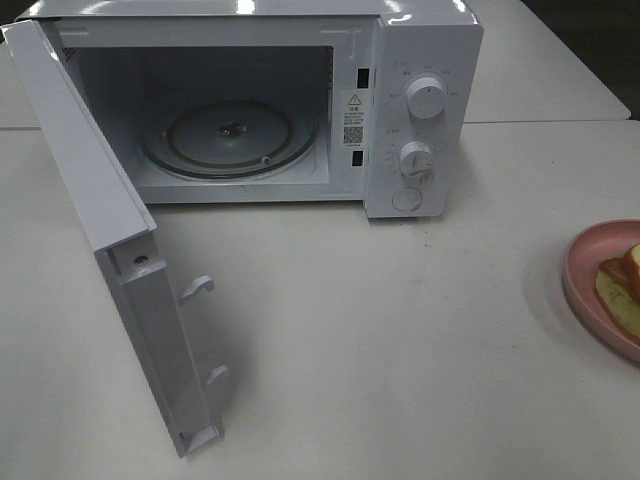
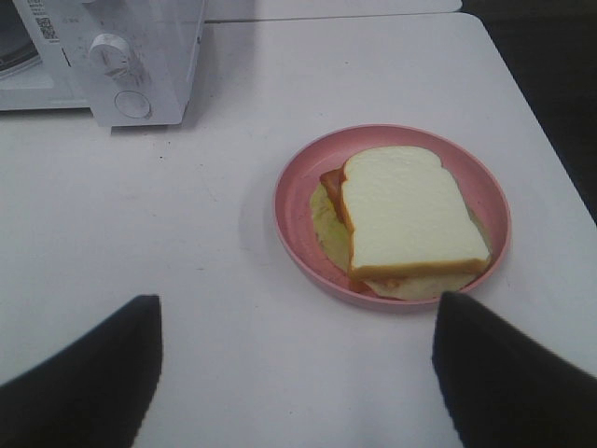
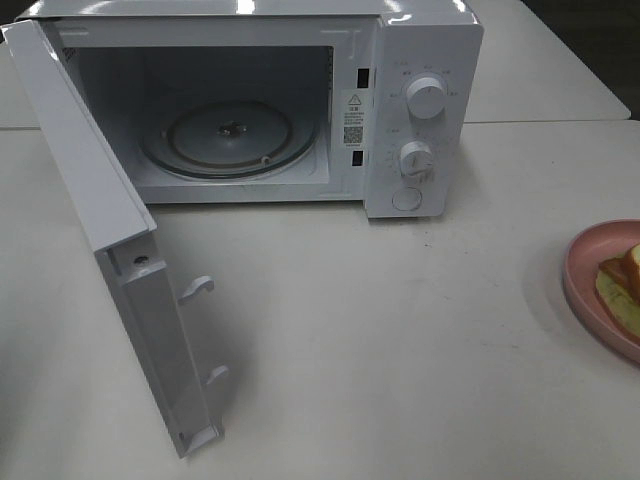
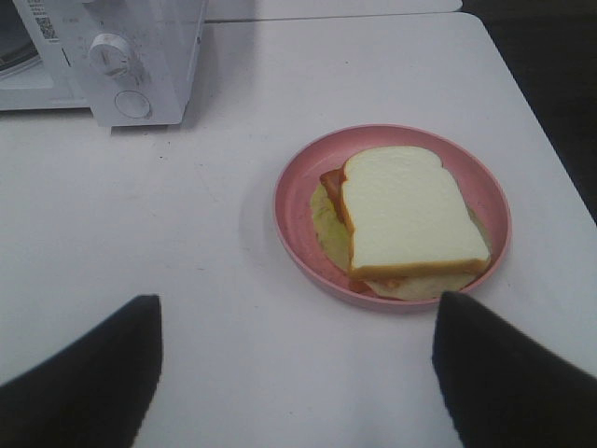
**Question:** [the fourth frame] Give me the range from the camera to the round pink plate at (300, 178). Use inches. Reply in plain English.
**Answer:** The distance from the camera to the round pink plate at (300, 178) comes out to 18.4 in.

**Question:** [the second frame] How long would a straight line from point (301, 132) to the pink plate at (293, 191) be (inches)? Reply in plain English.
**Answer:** As the crow flies, point (301, 132) to the pink plate at (293, 191) is 4.0 in.

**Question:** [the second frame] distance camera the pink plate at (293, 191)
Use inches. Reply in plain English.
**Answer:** The pink plate at (293, 191) sits 18.1 in from the camera.

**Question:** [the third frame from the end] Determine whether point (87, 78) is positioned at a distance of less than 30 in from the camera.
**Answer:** yes

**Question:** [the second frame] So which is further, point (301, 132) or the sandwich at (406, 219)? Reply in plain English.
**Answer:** Between point (301, 132) and the sandwich at (406, 219), the object deeper in the scene is point (301, 132).

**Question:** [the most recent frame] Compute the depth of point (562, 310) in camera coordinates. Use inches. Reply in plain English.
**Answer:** The z-distance from the camera to point (562, 310) is 15.2 in.

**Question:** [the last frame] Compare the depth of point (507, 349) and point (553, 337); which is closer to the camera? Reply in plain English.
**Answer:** Of point (507, 349) and point (553, 337), nearest the camera position is point (507, 349).

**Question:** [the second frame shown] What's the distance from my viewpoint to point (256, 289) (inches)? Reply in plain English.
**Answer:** The estimated depth of point (256, 289) from the camera is 15.9 in.

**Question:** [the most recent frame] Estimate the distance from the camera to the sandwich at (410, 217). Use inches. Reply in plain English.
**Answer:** The distance between the lens and the sandwich at (410, 217) is 15.2 in.

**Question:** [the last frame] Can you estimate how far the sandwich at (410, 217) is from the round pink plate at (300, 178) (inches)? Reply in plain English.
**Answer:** The estimated distance from the sandwich at (410, 217) to the round pink plate at (300, 178) is 5.0 in.

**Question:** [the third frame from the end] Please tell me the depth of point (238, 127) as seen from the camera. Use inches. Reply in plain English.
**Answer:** Point (238, 127) sits 21.3 in from the camera.

